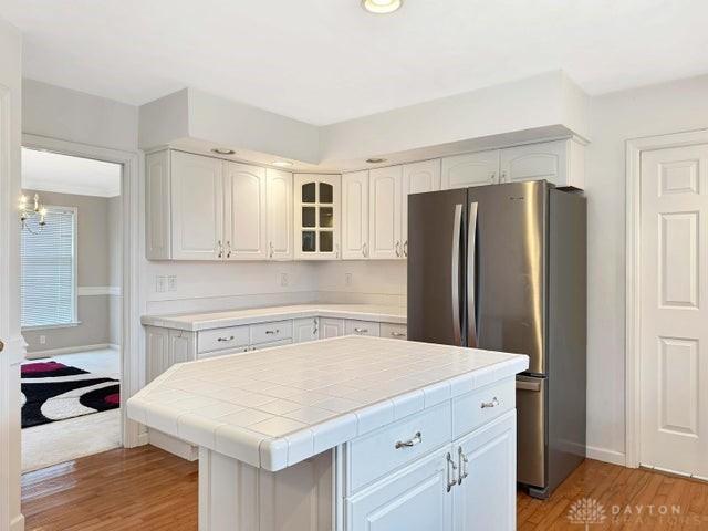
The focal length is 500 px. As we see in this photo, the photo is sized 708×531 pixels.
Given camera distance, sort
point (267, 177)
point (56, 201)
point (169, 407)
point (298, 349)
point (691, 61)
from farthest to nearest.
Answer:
point (56, 201)
point (267, 177)
point (691, 61)
point (298, 349)
point (169, 407)

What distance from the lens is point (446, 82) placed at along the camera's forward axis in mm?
3068

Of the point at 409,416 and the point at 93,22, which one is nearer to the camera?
the point at 409,416

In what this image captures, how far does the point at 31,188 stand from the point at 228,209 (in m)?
4.69

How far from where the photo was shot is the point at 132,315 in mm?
3561

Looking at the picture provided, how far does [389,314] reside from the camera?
3689mm

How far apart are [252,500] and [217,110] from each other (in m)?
2.68

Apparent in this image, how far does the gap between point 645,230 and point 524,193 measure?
976 mm

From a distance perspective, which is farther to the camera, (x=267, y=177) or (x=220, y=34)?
(x=267, y=177)

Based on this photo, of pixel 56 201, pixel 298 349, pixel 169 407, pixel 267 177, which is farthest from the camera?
pixel 56 201

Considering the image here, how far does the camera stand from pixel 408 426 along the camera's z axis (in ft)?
4.57

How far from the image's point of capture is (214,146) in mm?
3463

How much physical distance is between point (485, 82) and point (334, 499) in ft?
8.66

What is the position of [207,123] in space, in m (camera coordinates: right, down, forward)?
(-0.96, -0.93, 3.29)

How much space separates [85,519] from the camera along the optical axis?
2.57 meters

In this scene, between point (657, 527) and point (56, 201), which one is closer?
point (657, 527)

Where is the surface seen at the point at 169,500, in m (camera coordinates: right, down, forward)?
(-1.01, 1.29, 2.77)

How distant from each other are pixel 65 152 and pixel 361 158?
2013 mm

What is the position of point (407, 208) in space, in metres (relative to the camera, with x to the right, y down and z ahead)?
(0.38, -0.40, 3.55)

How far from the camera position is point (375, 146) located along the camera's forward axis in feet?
12.2

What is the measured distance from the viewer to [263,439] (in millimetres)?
1032

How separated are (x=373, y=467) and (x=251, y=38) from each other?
2120mm

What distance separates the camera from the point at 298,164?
406 cm
